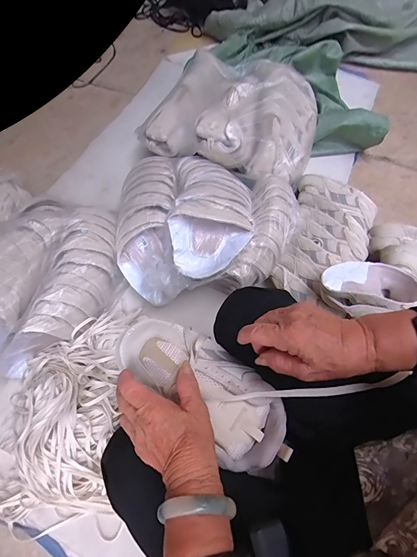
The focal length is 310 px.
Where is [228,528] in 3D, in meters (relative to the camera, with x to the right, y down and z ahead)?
(0.016, 0.201, 0.252)

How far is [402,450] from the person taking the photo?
0.948 ft

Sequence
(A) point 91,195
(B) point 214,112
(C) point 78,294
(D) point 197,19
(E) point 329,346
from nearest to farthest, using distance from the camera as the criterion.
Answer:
1. (E) point 329,346
2. (C) point 78,294
3. (B) point 214,112
4. (A) point 91,195
5. (D) point 197,19

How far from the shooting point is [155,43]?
126.8 cm

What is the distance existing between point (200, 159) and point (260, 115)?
0.638ft

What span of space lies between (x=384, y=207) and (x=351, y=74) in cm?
59.6

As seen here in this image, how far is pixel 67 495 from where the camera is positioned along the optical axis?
600mm

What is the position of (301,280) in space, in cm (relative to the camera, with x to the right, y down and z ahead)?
(21.4, 0.4, 71.8)

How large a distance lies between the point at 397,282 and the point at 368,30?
96.3 cm

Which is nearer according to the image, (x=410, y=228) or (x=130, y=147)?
(x=410, y=228)

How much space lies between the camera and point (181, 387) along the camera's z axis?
0.332 m

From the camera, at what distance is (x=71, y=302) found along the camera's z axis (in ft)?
2.235

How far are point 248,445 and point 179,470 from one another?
0.337ft

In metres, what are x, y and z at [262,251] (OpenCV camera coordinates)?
(0.120, -0.060, 0.694)

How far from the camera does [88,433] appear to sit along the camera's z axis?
599mm

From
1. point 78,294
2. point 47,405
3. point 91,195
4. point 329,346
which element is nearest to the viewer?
point 329,346

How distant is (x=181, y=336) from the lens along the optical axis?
411mm

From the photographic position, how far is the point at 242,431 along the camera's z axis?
350mm

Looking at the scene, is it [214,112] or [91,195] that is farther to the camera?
[91,195]

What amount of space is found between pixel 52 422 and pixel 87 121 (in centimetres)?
98.6

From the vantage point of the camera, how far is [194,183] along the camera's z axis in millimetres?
773

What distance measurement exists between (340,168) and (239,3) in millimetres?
838
